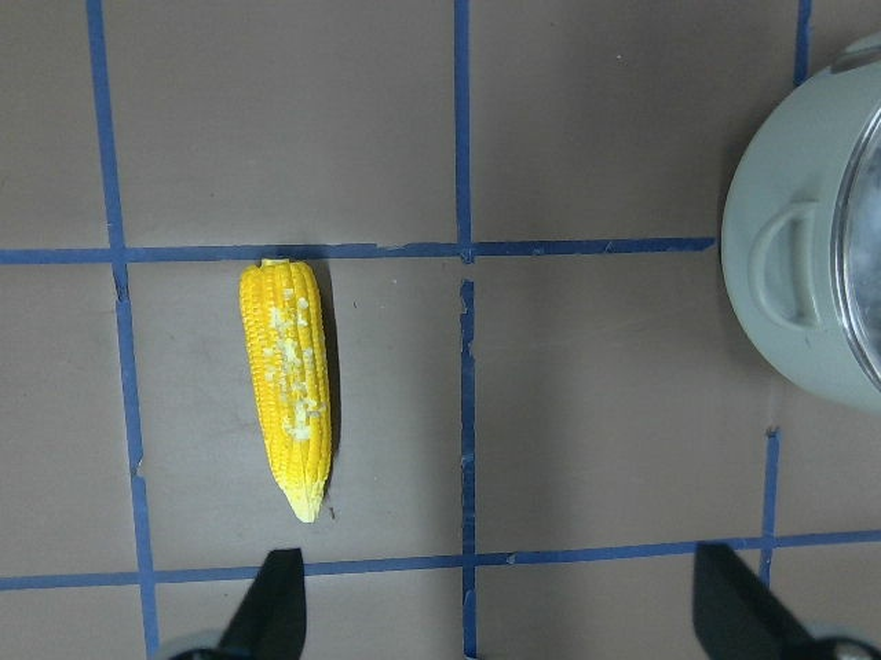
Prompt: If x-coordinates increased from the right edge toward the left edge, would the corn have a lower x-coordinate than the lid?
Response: no

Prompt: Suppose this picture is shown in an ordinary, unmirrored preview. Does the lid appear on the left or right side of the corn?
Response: right

